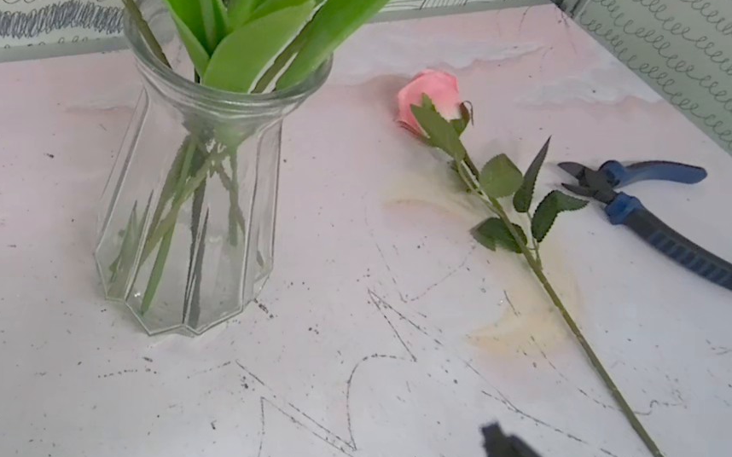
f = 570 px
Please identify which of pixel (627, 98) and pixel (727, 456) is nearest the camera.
Pixel (727, 456).
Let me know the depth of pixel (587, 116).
63.8 centimeters.
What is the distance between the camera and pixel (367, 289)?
41.6 centimeters.
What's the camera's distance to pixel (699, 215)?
59.8 centimeters.
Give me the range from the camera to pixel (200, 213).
27.2 centimeters.
